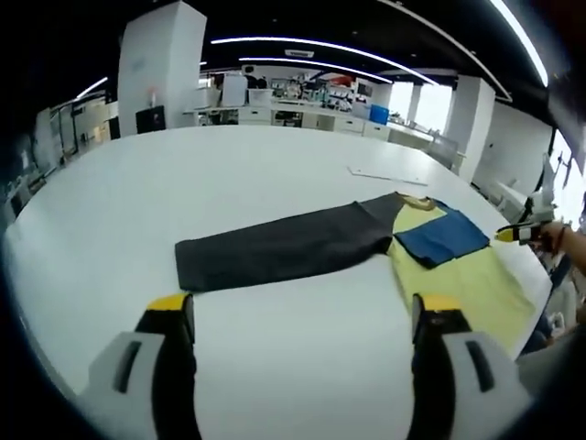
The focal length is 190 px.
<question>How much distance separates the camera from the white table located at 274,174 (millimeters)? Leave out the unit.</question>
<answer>446</answer>
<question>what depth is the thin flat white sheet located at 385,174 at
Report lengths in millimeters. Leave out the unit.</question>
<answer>548</answer>
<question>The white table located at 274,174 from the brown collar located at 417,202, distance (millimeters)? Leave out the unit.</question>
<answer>355</answer>
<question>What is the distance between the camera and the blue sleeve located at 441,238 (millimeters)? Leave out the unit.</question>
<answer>304</answer>
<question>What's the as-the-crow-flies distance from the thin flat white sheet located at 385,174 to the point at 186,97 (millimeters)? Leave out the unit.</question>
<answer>2753</answer>
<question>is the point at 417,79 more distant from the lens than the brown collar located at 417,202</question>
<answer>Yes</answer>
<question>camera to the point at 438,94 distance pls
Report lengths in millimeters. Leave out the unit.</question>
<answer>3806</answer>
